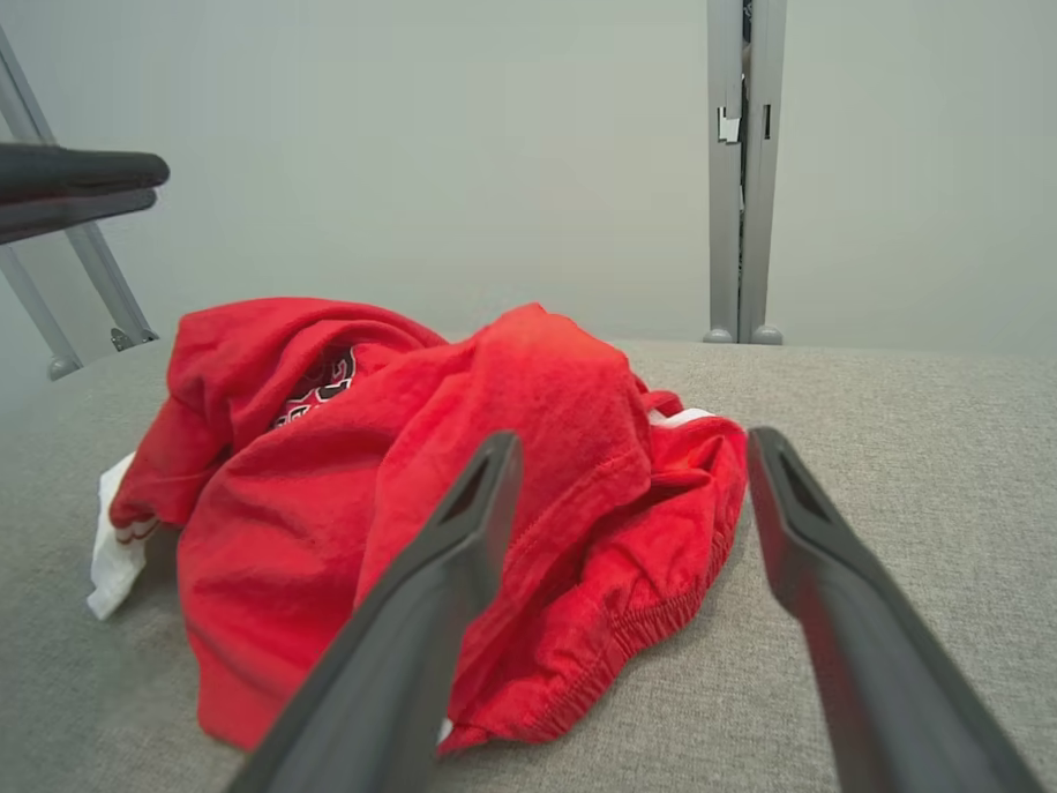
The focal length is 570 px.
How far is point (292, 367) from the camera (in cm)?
20.5
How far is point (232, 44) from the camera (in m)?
0.613
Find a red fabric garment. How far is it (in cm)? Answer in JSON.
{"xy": [329, 417], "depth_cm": 18.7}
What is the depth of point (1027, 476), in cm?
25.3
